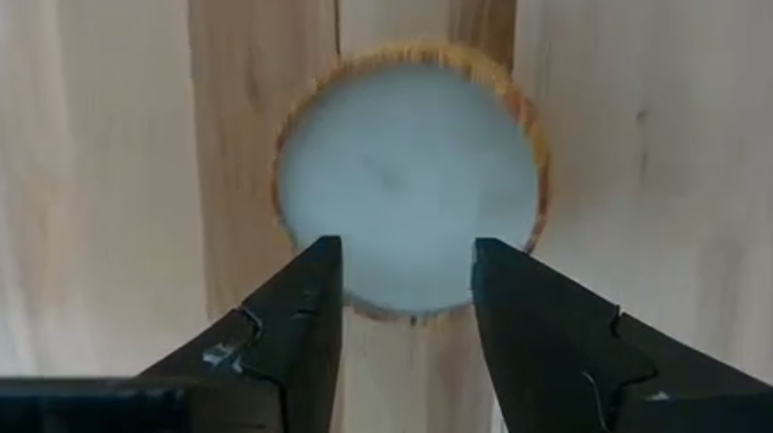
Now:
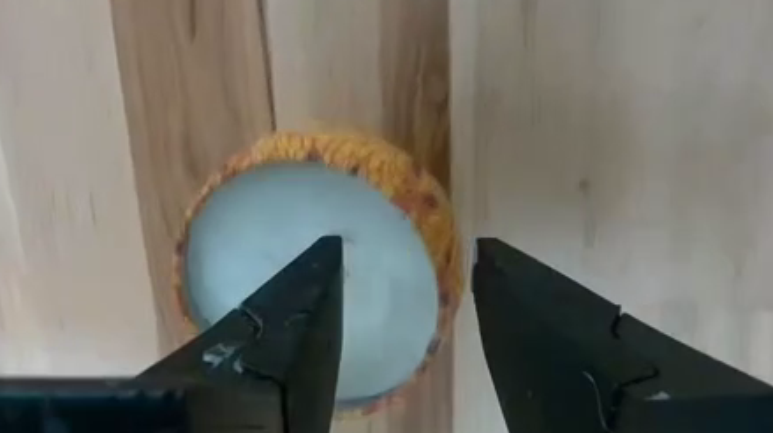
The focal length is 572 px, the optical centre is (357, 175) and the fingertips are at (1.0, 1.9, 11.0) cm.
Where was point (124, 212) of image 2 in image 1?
[182, 140]
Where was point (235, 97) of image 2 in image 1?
[303, 21]
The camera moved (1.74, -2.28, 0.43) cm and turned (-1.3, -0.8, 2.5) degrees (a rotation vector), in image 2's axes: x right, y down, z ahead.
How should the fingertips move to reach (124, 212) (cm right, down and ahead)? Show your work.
Same point in image 1: (182, 140)
Lens distortion: small
With the camera's turn undone = (182, 140) rotated by (1.3, 0.8, -2.5) degrees = (189, 135)
Disparity in y = 135 − 212 = -77 px
Pixels from centre = 135 − 175 = -40 px
Depth = (focal length × move down − pixels from centre × move ahead) / disparity = (572 × (-2.28) − (-40) × 0.43) / (-77) = (-1304.16 − (-17.2)) / (-77) = -1286.96 / (-77) = 16.7 cm
Right of the camera = (x − centre x) × depth / focal length = (124 − 357) × 16.7 / 572 = -6.8 cm
Down from the camera = (y − centre y) × depth / focal length = (212 − 175) × 16.7 / 572 = 1.1 cm
Offset = (right, down, depth) − fingertips = (-6.8, 1.1, 16.7) − (1.0, 1.9, 11.0) = (-7.8, -0.8, 5.7) cm
If I closed now, would that point be between the fingertips? no
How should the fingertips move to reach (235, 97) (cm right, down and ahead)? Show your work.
Same point in image 1: (303, 21)
Lens distortion: small
With the camera's turn undone = (303, 21) rotated by (1.3, 0.8, -2.5) degrees = (304, 10)
Disparity in y = 10 − 97 = -87 px
Pixels from centre = 10 − 175 = -165 px
Depth = (focal length × move down − pixels from centre × move ahead) / disparity = (572 × (-2.28) − (-165) × 0.43) / (-87) = (-1304.16 − (-70.95)) / (-87) = -1233.21 / (-87) = 14.2 cm
Right of the camera = (x − centre x) × depth / focal length = (235 − 357) × 14.2 / 572 = -3.0 cm
Down from the camera = (y − centre y) × depth / focal length = (97 − 175) × 14.2 / 572 = -1.9 cm
Offset = (right, down, depth) − fingertips = (-3.0, -1.9, 14.2) − (1.0, 1.9, 11.0) = (-4.0, -3.8, 3.2) cm
If I closed now, would that point be between the fingertips? no
